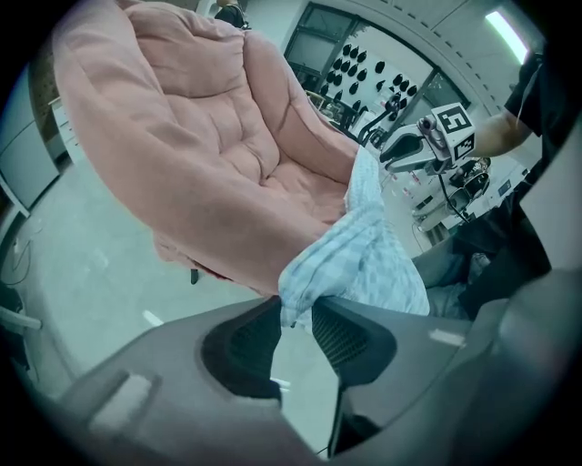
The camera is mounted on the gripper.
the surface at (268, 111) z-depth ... 38.2 cm
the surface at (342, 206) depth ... 50.6 cm
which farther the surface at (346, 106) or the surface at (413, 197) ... The surface at (413, 197)
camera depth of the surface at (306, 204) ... 50.0 cm
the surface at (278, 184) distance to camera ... 47.8 cm
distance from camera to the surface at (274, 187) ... 46.5 cm
